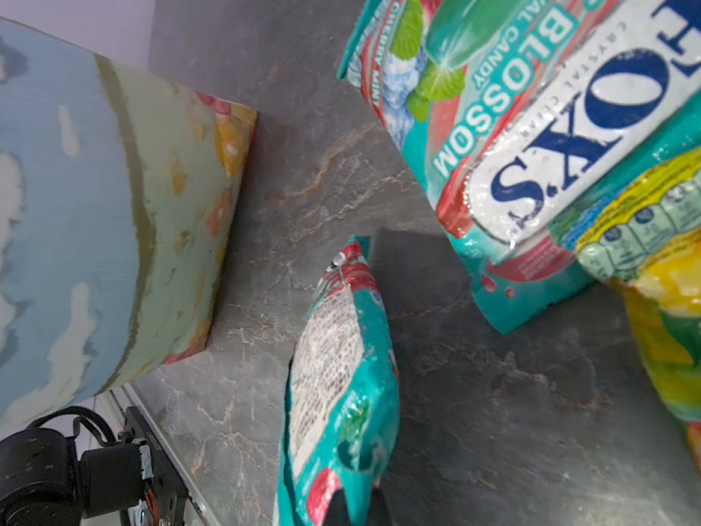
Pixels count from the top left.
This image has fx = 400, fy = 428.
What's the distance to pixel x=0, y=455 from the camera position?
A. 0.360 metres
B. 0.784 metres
A.
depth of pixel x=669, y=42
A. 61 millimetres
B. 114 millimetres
B.
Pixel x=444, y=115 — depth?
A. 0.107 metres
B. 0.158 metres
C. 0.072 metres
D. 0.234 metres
B.
